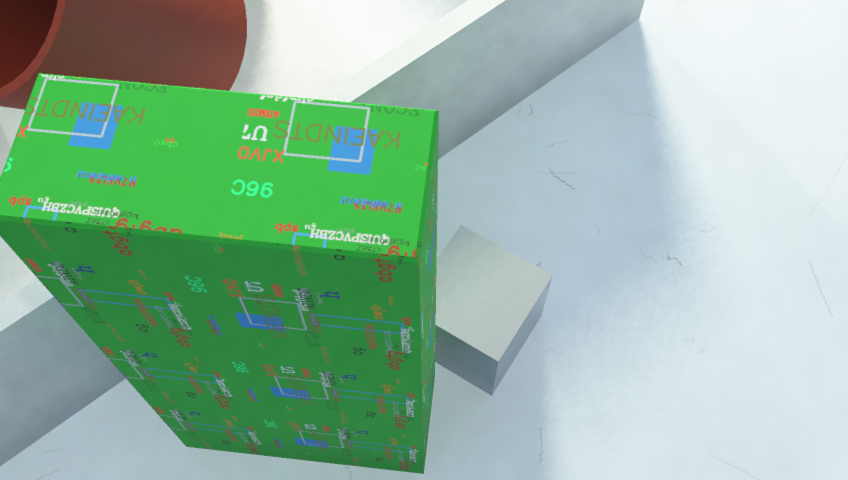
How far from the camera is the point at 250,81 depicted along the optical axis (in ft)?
1.326

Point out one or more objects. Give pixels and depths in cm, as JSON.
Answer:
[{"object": "cube", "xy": [484, 307], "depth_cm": 32.0}]

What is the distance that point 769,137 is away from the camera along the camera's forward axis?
1.291 feet

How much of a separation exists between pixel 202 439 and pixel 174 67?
125 mm

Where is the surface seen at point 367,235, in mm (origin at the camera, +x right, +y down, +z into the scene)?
(-11, -1, 180)

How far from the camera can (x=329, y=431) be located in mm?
294

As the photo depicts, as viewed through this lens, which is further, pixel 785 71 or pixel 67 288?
pixel 785 71

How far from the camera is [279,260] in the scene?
0.606ft

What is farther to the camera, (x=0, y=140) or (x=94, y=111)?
(x=0, y=140)

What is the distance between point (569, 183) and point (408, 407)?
0.154m

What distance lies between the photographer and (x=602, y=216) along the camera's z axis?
37.7cm

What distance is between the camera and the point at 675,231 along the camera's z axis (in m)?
0.374

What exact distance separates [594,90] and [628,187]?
49mm

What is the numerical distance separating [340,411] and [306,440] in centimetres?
4.0

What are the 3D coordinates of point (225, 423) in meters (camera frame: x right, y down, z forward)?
(-0.063, 0.058, 0.300)

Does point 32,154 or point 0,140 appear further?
point 0,140

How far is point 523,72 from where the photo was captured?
0.383 m

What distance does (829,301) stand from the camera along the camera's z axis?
36.0 cm
